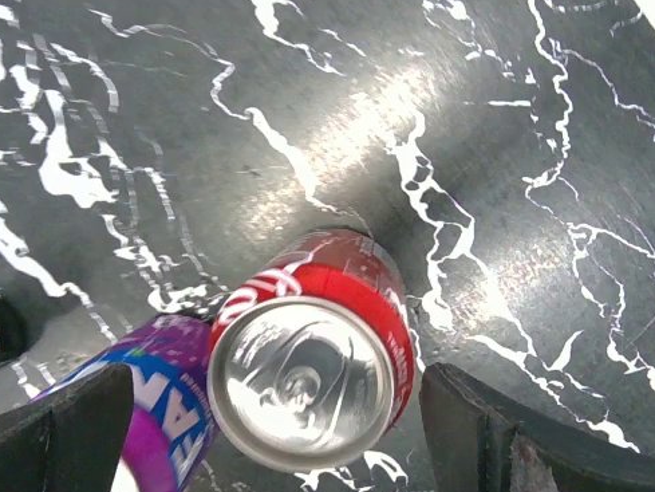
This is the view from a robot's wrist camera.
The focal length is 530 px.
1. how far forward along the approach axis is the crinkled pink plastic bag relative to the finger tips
Not visible.
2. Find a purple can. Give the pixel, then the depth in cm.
152,416, 18.4 centimetres
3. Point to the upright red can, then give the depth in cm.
312,369, 14.8 centimetres
